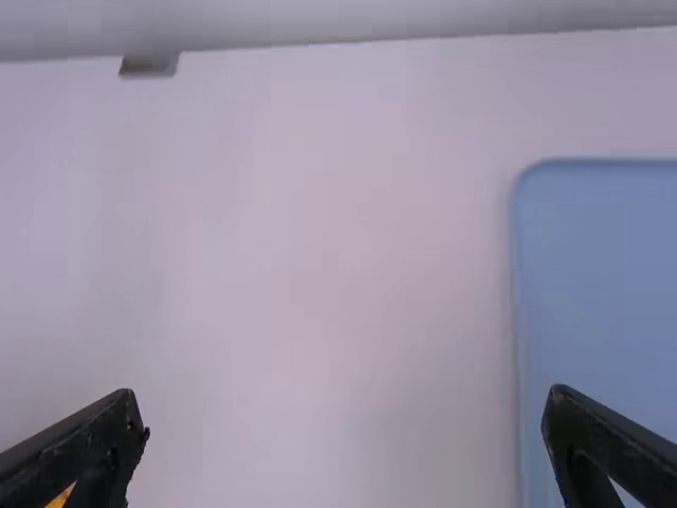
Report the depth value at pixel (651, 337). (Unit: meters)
Roughly 0.287 meters from the viewpoint.
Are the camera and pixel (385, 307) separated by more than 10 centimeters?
yes
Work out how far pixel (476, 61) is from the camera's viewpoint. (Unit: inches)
Its depth is about 14.9 inches.
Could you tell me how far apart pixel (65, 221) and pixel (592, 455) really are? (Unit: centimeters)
~44.1 centimeters
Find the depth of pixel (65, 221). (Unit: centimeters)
38.6 centimeters.
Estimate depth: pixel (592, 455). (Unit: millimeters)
Maybe 77 millimeters.
